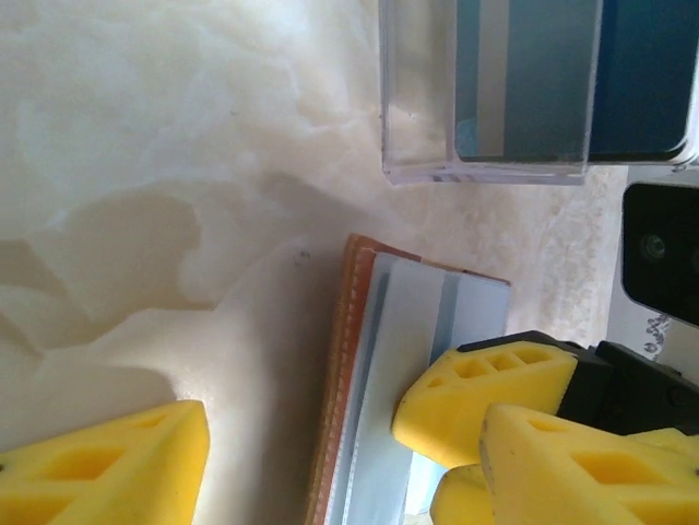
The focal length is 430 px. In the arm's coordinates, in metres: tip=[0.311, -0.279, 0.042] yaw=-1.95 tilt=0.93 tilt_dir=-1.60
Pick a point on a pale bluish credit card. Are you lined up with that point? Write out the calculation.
Pale bluish credit card: pixel (410, 350)
Spot straight below the gripper: (256, 385)
Error right in the picture ≈ 0.045 m
Error up in the picture ≈ 0.002 m
Picture right, in the arm's axes = (cos(yaw), sin(yaw)) = (cos(-1.95), sin(-1.95)) = (-0.370, -0.929)
Picture up, in the arm's axes = (-sin(yaw), cos(yaw)) = (0.929, -0.370)
Move = error right × picture right + error up × picture up = 0.045 × (-0.370, -0.929) + 0.002 × (0.929, -0.370) = (-0.015, -0.043) m
New position = tip + move = (0.311, -0.279) + (-0.015, -0.043) = (0.296, -0.322) m
Length of the move = √((-0.015)² + (-0.043)²) = 0.046 m
Lined up (within 0.02 m)? 0.046 ≥ 0.02, so no
